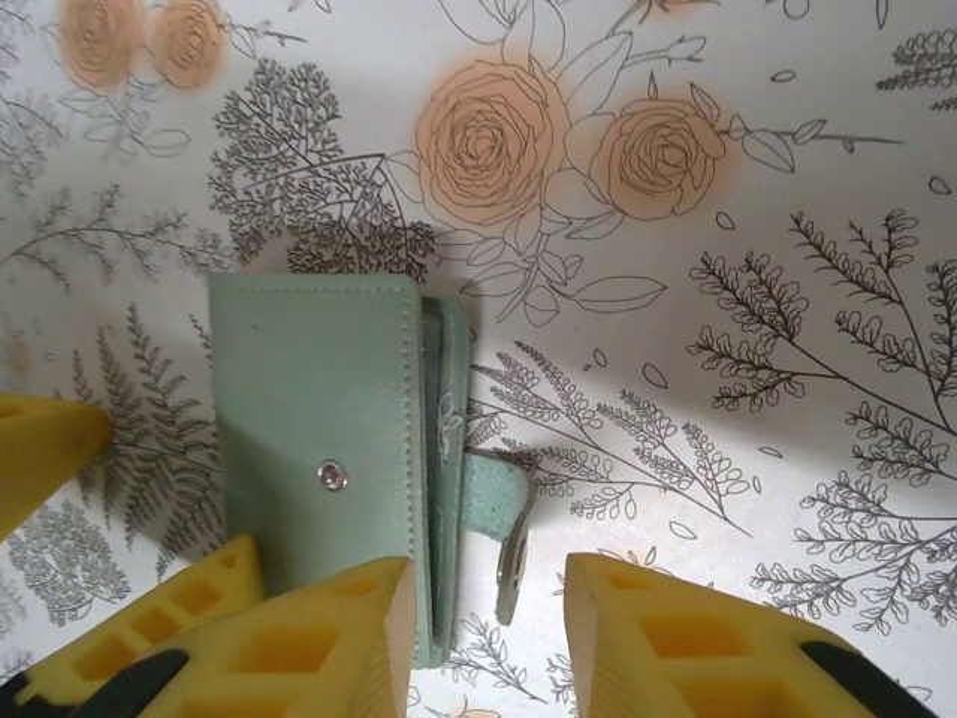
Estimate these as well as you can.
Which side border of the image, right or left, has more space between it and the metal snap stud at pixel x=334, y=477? Right.
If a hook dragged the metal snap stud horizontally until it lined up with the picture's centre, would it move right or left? Right.
